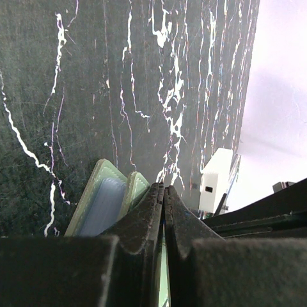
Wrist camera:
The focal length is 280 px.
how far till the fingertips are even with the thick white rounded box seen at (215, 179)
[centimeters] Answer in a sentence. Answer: In the gripper's forward direction, the gap from the tips to the thick white rounded box seen at (215, 179) measures 13.7 cm.
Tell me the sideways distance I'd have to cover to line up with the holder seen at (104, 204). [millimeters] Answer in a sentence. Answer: The side-to-side move that centers the gripper on the holder seen at (104, 204) is 27 mm left.
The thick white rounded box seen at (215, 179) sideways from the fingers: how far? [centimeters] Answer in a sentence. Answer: Centering the tool tip on the thick white rounded box seen at (215, 179) calls for a sideways translation of 7.1 cm right.
